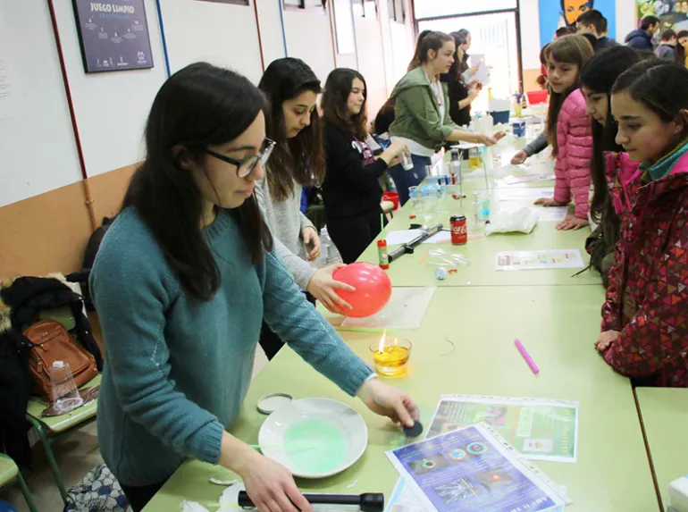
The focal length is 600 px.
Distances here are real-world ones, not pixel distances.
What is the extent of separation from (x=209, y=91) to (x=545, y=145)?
3.31m

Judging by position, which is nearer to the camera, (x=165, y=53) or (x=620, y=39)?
(x=165, y=53)

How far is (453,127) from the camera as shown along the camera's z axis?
4.30 m

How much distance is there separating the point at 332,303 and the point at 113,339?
82cm

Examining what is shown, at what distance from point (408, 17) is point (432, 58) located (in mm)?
6659

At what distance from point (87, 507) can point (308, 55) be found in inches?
183

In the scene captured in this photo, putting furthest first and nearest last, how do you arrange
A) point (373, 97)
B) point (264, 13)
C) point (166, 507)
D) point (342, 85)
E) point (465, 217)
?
point (373, 97)
point (264, 13)
point (342, 85)
point (465, 217)
point (166, 507)

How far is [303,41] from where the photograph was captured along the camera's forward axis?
17.8 feet

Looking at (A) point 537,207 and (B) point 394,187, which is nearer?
(A) point 537,207

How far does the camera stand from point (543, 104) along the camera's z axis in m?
6.57

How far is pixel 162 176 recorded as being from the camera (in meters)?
1.03

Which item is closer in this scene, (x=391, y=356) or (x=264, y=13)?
(x=391, y=356)

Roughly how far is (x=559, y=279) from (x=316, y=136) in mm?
1061

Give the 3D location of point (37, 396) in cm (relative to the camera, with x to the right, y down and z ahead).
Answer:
(-120, 55, 233)

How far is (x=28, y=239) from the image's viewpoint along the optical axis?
250cm

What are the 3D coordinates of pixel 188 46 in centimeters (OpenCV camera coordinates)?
(-96, -129, 367)

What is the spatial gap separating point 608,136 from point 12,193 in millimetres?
2313

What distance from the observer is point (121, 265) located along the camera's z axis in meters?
0.98

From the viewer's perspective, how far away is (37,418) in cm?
219

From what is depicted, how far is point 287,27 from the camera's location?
16.6ft

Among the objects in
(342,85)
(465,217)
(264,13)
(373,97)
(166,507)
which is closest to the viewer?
(166,507)

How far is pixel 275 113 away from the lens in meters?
2.13

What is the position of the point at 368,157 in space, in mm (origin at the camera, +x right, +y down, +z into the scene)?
(130, -522, 3160)
